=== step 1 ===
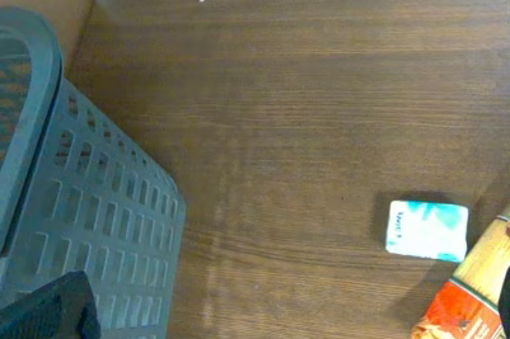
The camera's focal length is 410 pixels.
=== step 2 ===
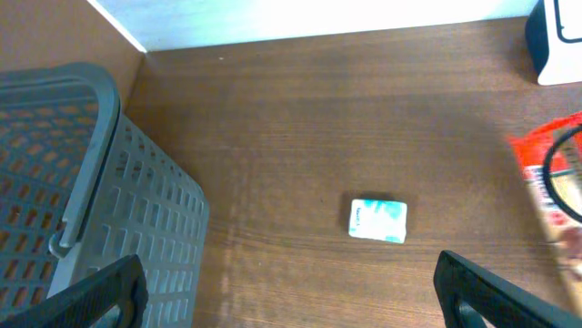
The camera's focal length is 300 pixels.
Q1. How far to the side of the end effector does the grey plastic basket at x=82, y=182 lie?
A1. Left by 6.5 inches

